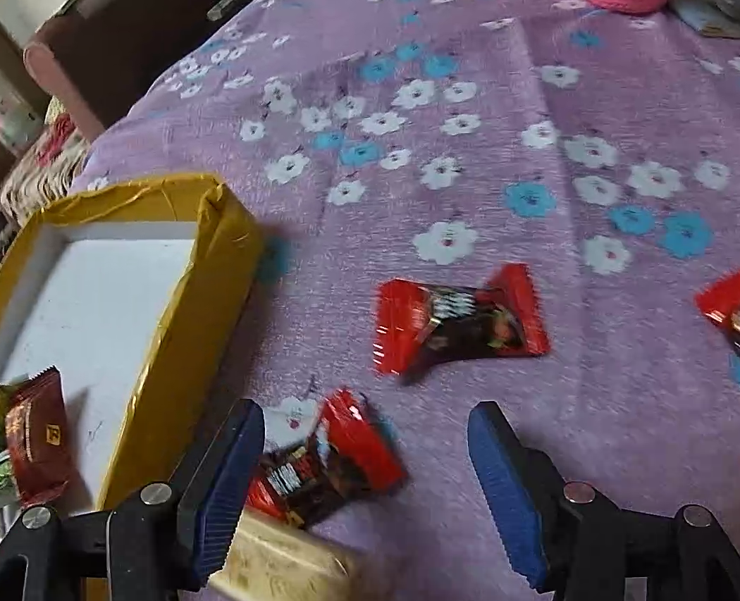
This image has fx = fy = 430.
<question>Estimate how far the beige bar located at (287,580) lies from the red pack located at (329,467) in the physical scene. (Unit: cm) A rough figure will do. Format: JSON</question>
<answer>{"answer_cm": 4}</answer>
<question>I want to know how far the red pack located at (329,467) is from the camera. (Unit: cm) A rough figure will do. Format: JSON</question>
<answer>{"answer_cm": 14}</answer>
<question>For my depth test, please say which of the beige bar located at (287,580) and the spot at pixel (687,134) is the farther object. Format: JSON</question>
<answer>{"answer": "spot at pixel (687,134)"}</answer>
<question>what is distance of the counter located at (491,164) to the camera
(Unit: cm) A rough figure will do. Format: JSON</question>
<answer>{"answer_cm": 19}</answer>
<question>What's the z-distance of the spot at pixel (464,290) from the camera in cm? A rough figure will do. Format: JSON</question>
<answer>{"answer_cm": 15}</answer>
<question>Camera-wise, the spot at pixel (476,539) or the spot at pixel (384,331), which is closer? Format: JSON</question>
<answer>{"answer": "spot at pixel (476,539)"}</answer>
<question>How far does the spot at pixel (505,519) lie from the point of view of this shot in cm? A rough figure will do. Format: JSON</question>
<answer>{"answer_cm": 8}</answer>
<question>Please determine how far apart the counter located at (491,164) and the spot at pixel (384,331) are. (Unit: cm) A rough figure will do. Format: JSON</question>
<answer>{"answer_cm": 10}</answer>
